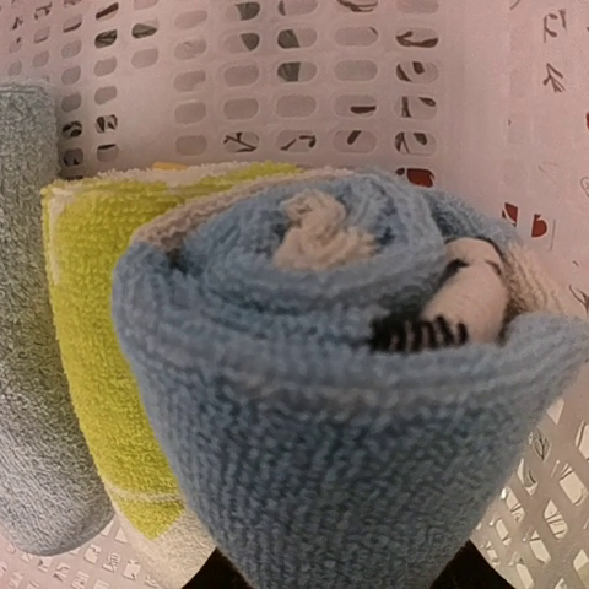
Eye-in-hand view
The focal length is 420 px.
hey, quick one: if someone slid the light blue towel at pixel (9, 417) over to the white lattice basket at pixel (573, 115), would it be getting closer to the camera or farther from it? closer
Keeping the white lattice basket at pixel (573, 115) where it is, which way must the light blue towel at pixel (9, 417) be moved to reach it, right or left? right
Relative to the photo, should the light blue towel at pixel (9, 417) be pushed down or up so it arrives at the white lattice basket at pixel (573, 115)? up
